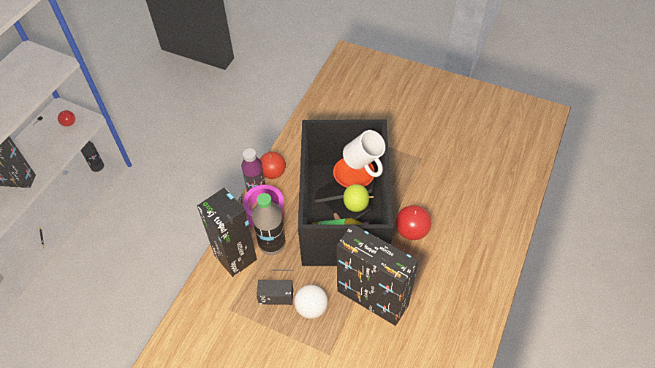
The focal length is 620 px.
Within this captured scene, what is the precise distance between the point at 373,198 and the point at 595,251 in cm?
137.3

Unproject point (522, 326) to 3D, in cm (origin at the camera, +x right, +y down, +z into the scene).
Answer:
(72.8, 53.2, 231.2)

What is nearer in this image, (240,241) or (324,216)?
(240,241)

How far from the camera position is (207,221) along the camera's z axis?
4.192 ft

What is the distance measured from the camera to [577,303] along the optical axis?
2.360 m

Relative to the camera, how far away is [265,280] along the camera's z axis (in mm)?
1363

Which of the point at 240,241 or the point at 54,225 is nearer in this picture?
the point at 240,241

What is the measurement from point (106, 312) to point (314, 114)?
125.8 centimetres

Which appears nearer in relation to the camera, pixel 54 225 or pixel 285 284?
pixel 285 284

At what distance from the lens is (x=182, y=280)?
96.34 inches

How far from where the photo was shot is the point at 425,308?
136.9 centimetres

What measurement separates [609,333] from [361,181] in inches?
54.11

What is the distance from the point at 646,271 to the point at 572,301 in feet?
1.117

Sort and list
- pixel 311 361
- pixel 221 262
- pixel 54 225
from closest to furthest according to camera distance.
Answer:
1. pixel 311 361
2. pixel 221 262
3. pixel 54 225

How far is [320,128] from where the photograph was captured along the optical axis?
1480mm

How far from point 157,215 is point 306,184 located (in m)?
1.332

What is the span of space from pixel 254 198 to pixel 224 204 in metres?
0.246

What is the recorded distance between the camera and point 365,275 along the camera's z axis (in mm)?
1248

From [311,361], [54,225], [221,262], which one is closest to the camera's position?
[311,361]

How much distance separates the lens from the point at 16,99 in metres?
2.146

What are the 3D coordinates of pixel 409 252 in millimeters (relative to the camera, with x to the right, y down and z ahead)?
(193, 160, 1451)

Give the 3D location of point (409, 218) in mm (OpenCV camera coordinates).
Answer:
(188, 80, 1416)

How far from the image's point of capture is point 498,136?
1.645 metres
